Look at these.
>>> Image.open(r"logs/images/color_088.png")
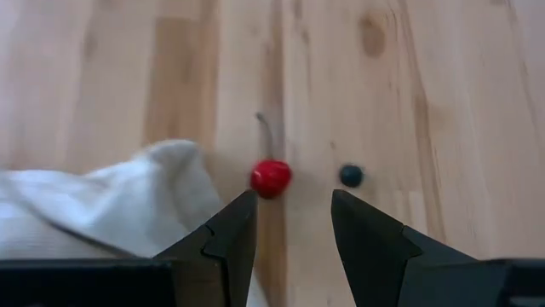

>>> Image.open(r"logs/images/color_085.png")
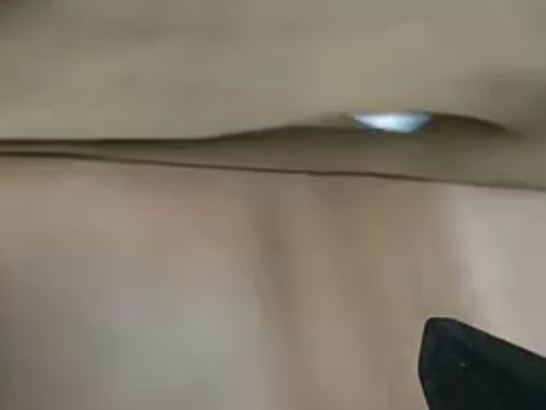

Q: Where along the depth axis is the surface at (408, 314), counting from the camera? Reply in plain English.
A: Along the camera's viewing axis, the surface at (408, 314) is 17.3 cm out.
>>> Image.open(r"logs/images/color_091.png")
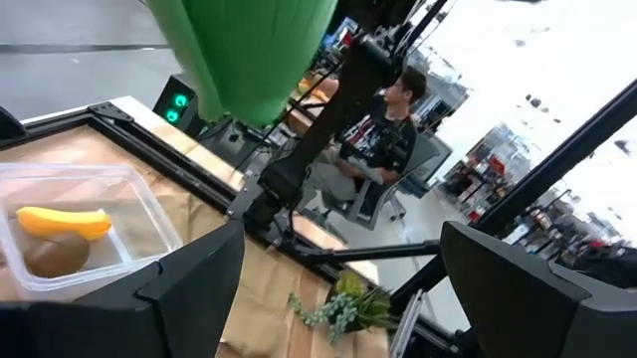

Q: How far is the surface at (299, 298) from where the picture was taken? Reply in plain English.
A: The range from the camera to the surface at (299, 298) is 59.0 cm.
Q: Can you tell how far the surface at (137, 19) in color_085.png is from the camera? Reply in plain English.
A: The surface at (137, 19) in color_085.png is at a depth of 19.4 cm.
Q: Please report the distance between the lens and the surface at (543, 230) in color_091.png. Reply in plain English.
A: From the lens, the surface at (543, 230) in color_091.png is about 458.3 cm away.
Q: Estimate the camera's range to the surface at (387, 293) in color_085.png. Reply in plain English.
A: The depth at the surface at (387, 293) in color_085.png is 17.5 cm.
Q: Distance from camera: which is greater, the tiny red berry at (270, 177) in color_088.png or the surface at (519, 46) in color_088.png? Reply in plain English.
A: Between the tiny red berry at (270, 177) in color_088.png and the surface at (519, 46) in color_088.png, the greater distance from the camera belongs to the surface at (519, 46) in color_088.png.
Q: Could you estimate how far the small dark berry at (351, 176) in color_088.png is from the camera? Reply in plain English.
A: Along the camera's viewing axis, the small dark berry at (351, 176) in color_088.png is 16.3 cm out.
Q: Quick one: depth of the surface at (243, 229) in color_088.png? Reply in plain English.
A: From the look of it, the surface at (243, 229) in color_088.png is 7.4 cm from the camera.
